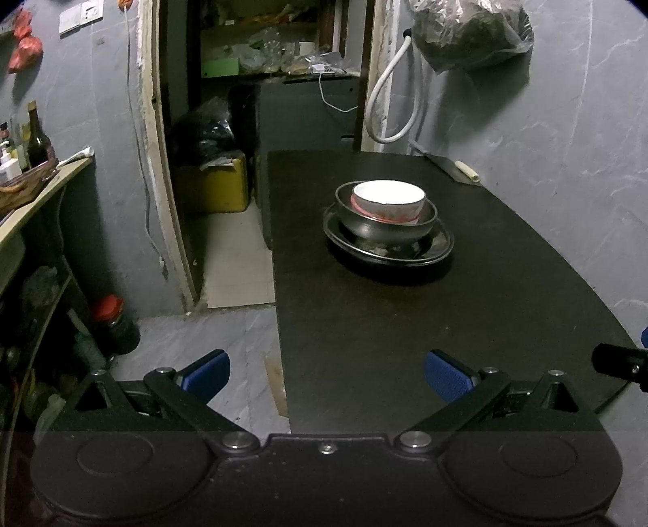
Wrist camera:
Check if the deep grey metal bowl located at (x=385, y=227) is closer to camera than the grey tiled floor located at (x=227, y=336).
yes

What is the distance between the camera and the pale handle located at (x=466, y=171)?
about 65.6 centimeters

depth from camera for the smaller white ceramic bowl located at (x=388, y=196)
about 34.2 centimeters

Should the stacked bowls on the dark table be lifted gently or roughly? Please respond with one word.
Gently

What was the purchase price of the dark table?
The photo cannot tell.

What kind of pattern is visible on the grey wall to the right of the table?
Marble-like pale veining

